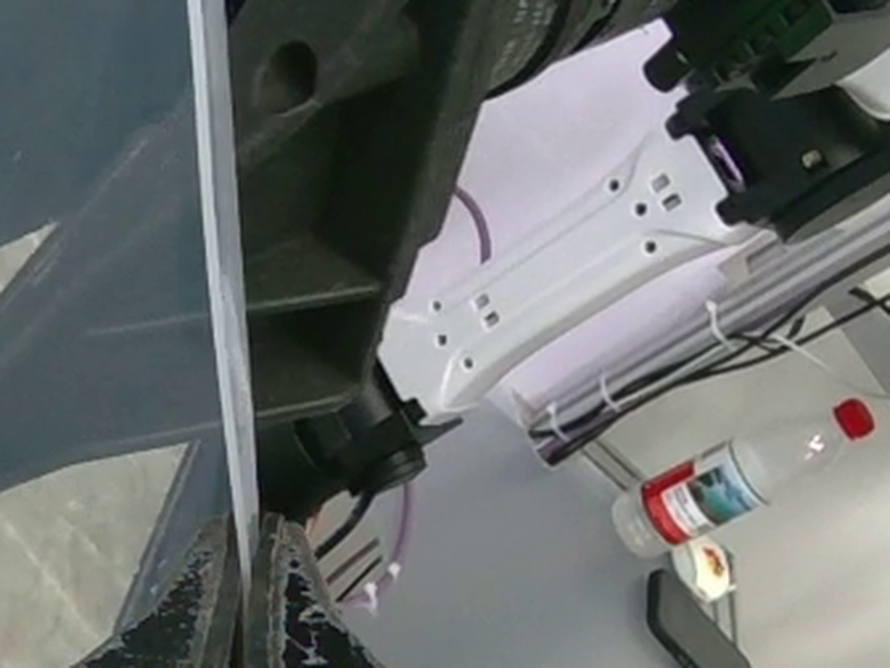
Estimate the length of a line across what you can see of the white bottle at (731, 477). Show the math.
Real span ≈ 22.9 cm
Edges: (621, 535), (867, 408)
Span in pixels = √((867 - 621)² + (535 - 408)²) = 277 px
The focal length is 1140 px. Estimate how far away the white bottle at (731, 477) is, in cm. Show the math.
Distance = focal length × real span / span in pixels = 1140 × 22.9 / 277 = 94.2 cm
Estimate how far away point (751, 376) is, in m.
0.961
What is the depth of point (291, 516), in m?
0.688
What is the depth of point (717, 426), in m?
1.004
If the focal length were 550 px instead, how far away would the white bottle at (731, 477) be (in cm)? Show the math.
Distance = focal length × real span / span in pixels = 550 × 22.9 / 277 = 45.5 cm
